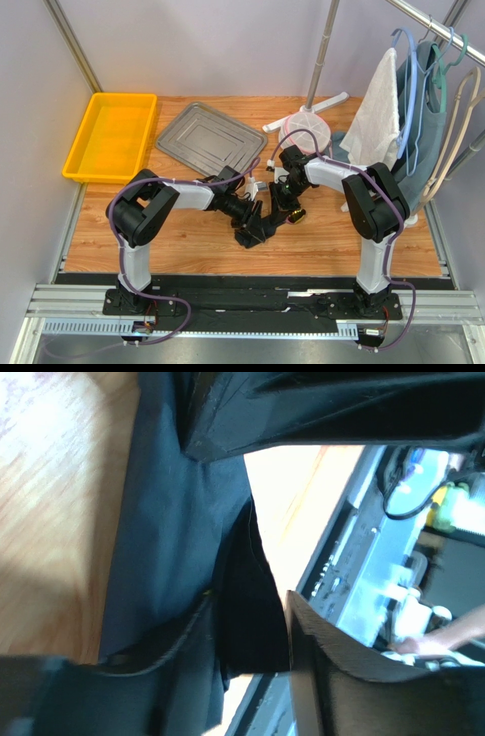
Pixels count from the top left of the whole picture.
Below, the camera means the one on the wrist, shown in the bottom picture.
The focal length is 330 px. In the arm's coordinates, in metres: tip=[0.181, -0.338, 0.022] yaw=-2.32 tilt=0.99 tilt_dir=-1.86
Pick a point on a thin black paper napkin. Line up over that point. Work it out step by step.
Thin black paper napkin: pixel (167, 524)
Spot straight below the gripper: (223, 586)
Gap right in the picture ≈ -0.035 m
Gap up in the picture ≈ 0.047 m
Picture right, in the arm's axes = (cos(yaw), sin(yaw)) = (cos(-2.32), sin(-2.32)) = (-0.681, -0.732)
Picture up, in the arm's axes = (-sin(yaw), cos(yaw)) = (0.732, -0.681)
Move = gap right * picture right + gap up * picture up = -0.035 * (-0.681, -0.732) + 0.047 * (0.732, -0.681) = (0.058, -0.006) m
Goal = tip + move = (0.181, -0.338) + (0.058, -0.006) = (0.239, -0.344) m
Distance to move = sqrt(0.058^2 + (-0.006)^2) = 0.058 m
Lined up before the move (within 0.02 m)? 0.058 >= 0.02, so no
